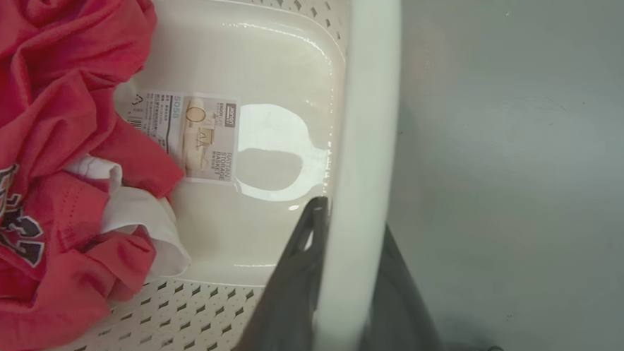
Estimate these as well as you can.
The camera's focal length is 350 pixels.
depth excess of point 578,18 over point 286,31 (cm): 6.0
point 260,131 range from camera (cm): 23.3
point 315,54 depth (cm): 22.2
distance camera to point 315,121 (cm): 22.2
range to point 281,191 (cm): 23.2
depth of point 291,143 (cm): 22.7
